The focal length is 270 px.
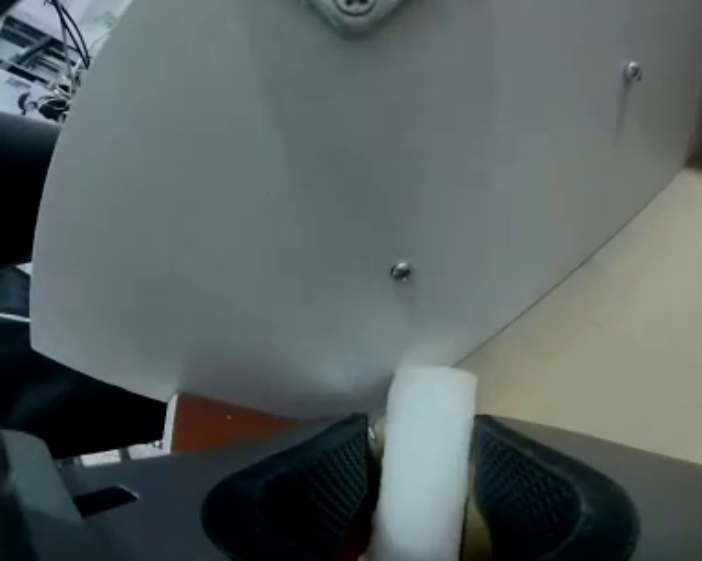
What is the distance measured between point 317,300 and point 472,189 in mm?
55

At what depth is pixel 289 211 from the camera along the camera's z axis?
0.218ft

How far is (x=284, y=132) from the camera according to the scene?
0.055 metres

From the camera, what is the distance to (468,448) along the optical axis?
0.287ft

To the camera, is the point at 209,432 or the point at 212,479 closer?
the point at 212,479

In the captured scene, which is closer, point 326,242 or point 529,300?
point 326,242

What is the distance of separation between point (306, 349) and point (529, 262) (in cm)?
8.6

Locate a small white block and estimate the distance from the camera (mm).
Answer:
(428, 432), 91 mm

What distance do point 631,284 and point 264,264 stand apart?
13.1 cm

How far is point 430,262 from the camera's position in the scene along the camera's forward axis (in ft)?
0.265

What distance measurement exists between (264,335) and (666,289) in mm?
146

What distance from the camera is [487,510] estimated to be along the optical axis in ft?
0.239

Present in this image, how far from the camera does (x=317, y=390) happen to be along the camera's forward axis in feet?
0.364

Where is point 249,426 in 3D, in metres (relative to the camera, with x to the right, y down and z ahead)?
(-0.044, 0.059, 0.109)

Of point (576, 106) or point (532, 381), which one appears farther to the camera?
point (532, 381)

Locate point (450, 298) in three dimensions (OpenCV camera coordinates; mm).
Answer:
(34, 6, 91)

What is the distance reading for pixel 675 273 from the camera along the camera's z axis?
5.9cm

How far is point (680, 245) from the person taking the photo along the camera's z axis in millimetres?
59
